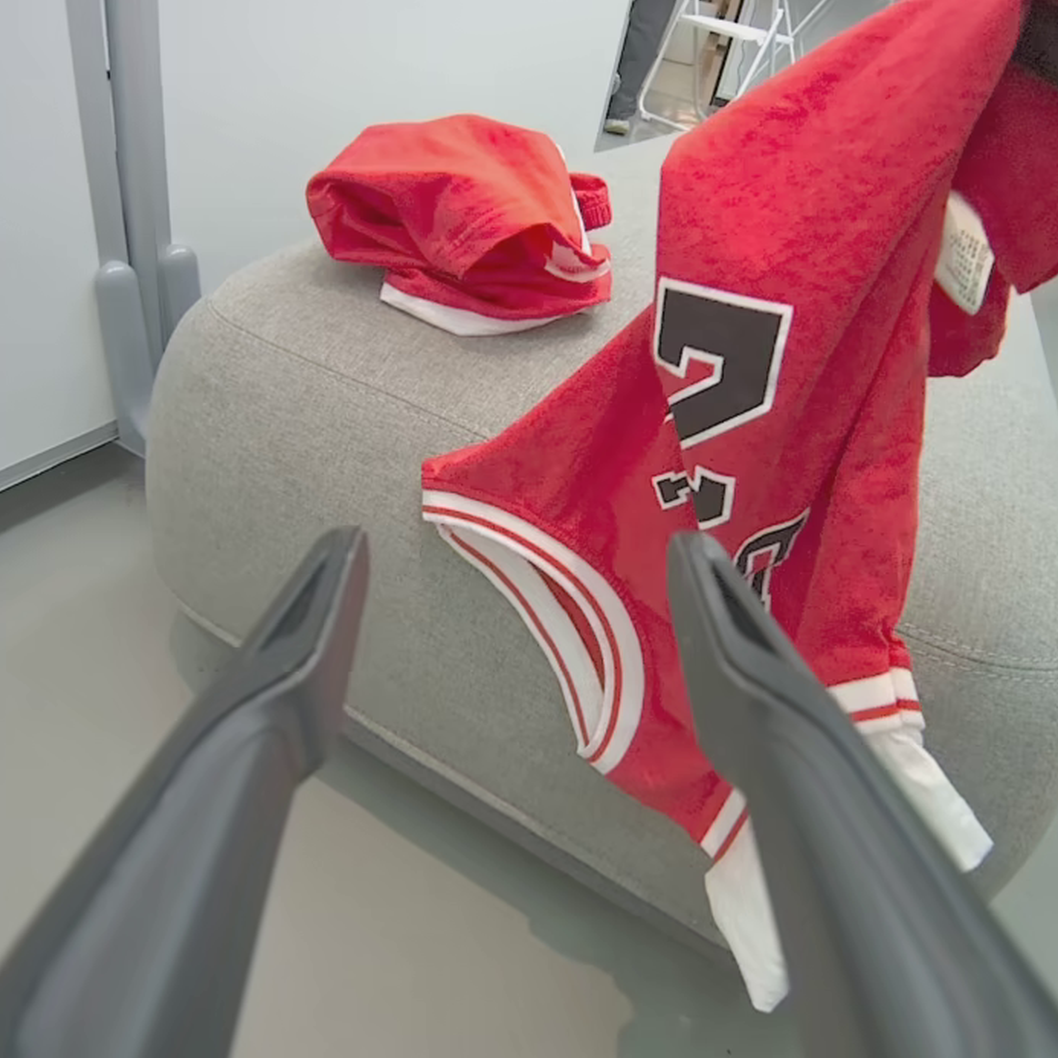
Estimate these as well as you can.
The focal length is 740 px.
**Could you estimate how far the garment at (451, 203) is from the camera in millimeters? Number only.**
362

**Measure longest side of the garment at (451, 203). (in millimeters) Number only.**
174

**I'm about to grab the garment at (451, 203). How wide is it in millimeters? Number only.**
117

